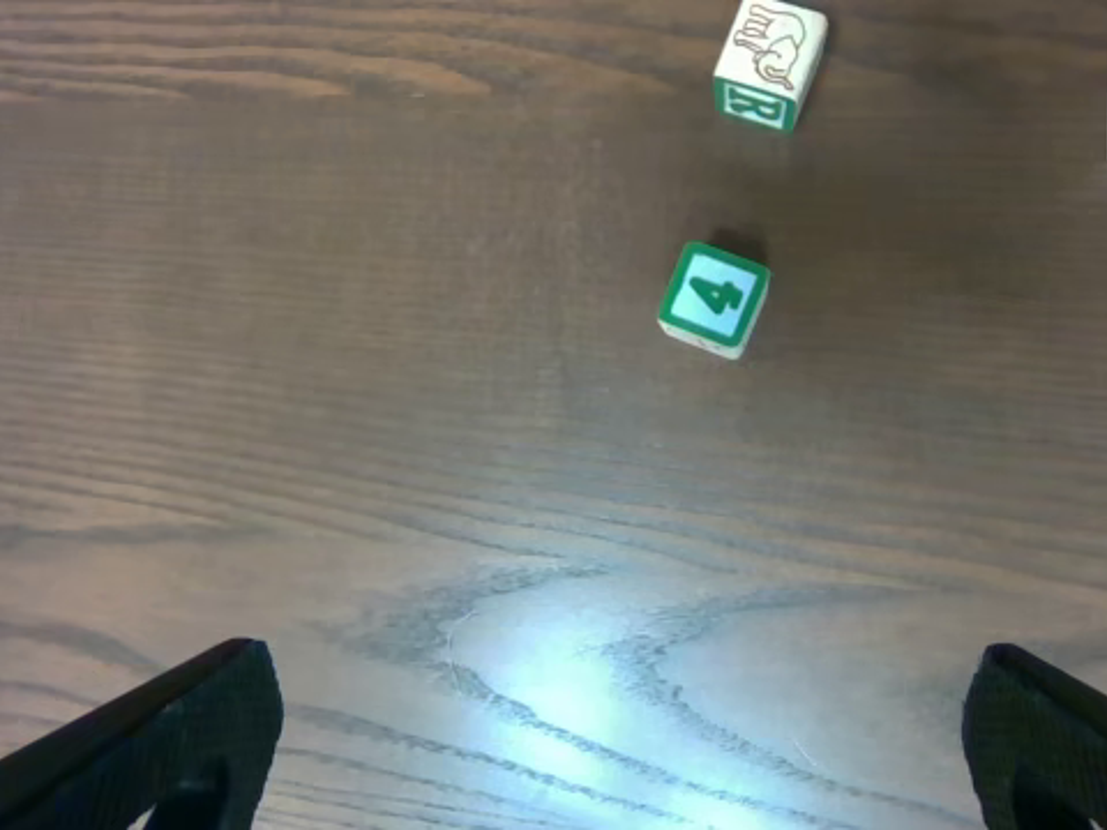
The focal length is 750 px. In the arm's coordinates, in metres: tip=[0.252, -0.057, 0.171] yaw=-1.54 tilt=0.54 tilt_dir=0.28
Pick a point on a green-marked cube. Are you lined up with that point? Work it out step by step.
Green-marked cube: at (718, 284)
Going straight down, the gripper lands at: (682, 540)
Error right in the picture ≈ 0.013 m
Error up in the picture ≈ 0.087 m
Picture right, in the arm's axes = (cos(yaw), sin(yaw)) = (cos(-1.54), sin(-1.54)) = (0.031, -1.000)
Picture up, in the arm's axes = (-sin(yaw), cos(yaw)) = (1.000, 0.031)
Move = error right × picture right + error up × picture up = 0.013 × (0.031, -1.000) + 0.087 × (1.000, 0.031) = (0.087, -0.010) m
New position = tip + move = (0.252, -0.057) + (0.087, -0.010) = (0.339, -0.067) m
Length of the move = √(0.087² + (-0.010)²) = 0.088 m
Lined up (within 0.02 m)? 0.088 ≥ 0.02, so no
